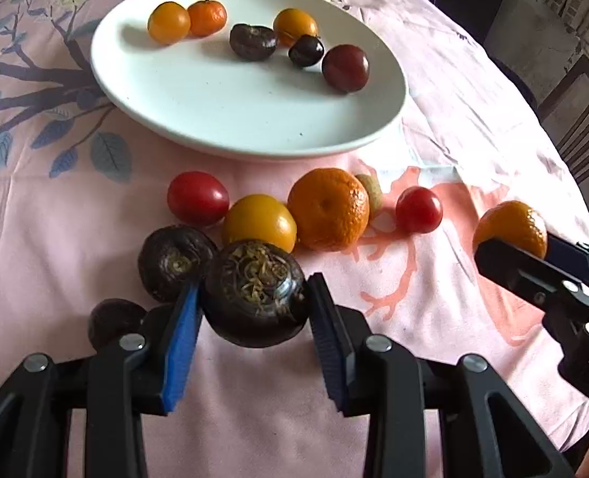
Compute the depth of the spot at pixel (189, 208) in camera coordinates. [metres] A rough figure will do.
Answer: That's 0.16 m.
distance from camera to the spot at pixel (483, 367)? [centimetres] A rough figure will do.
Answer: Estimated at 7 cm.
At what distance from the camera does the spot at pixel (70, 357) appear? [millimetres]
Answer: It's 126 mm away.
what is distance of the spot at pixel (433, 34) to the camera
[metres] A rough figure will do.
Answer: 0.38 m.
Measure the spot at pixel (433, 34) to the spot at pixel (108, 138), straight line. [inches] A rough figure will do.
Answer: The distance is about 17 in.
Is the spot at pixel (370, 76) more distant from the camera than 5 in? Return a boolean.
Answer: true
